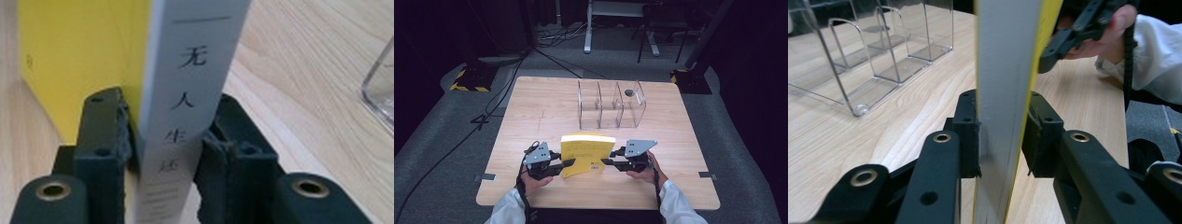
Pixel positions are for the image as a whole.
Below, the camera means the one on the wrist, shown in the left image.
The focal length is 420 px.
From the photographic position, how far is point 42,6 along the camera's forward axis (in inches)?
6.79

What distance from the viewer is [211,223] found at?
8.6cm

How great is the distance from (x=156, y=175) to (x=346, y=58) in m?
0.251

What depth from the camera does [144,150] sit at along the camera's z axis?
0.083 m

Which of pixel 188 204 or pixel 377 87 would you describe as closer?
pixel 188 204

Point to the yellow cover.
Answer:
[89, 6]

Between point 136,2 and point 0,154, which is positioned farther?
point 0,154

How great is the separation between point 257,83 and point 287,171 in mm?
66

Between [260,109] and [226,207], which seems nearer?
[226,207]

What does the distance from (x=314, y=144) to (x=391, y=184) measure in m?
0.041

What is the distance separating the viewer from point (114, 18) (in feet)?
0.310

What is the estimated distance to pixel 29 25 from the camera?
0.196m

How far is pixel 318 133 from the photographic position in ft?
0.831

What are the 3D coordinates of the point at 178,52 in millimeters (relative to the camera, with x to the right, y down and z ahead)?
(-3, -10, 70)

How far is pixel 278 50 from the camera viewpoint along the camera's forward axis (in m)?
0.302

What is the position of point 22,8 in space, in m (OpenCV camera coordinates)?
(-0.089, -0.053, 0.198)

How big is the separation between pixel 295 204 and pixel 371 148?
199 millimetres

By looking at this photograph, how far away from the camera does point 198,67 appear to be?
0.240ft
